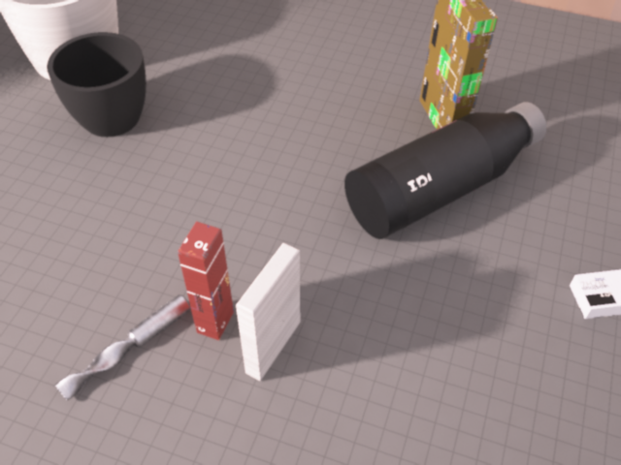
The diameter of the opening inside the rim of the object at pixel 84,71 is 6 centimetres.
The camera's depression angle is 52°.
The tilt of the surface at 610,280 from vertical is 90°.
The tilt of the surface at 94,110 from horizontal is 83°.
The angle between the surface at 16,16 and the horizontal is 85°.
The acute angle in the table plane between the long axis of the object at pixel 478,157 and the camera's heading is 56°.
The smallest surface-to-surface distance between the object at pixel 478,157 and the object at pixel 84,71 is 16 centimetres.
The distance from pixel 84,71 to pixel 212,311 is 24 centimetres.
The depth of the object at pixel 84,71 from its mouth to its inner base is 5 centimetres.
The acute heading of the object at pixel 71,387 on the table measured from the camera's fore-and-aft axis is 45°.
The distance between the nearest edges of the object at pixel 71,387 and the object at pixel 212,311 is 1 centimetre.
